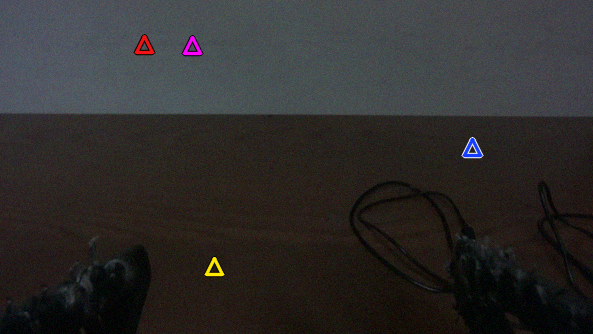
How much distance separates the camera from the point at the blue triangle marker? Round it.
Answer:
49 centimeters.
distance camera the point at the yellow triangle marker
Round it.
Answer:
30 centimeters.
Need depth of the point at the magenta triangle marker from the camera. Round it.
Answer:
56 centimeters.
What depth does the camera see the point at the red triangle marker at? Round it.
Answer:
56 centimeters.
